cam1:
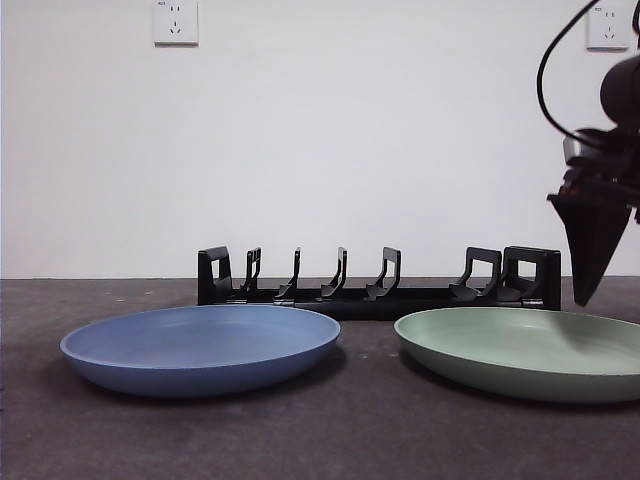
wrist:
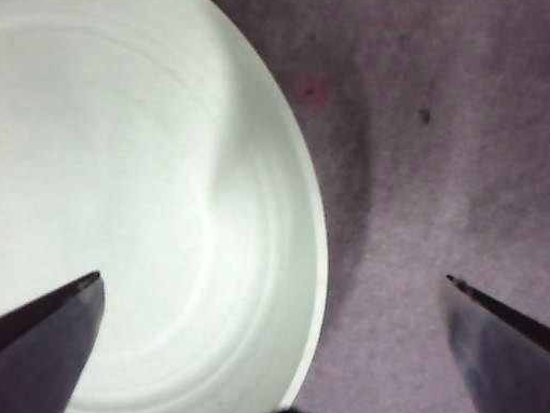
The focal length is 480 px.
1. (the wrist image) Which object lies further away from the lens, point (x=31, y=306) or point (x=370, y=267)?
point (x=370, y=267)
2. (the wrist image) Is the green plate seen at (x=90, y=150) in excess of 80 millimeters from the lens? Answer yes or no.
yes
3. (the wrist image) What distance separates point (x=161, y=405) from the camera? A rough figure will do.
198 millimeters
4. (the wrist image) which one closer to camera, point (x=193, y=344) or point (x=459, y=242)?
point (x=459, y=242)
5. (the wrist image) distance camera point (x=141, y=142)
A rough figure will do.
172 millimeters
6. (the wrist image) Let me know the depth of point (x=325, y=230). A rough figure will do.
154 millimeters
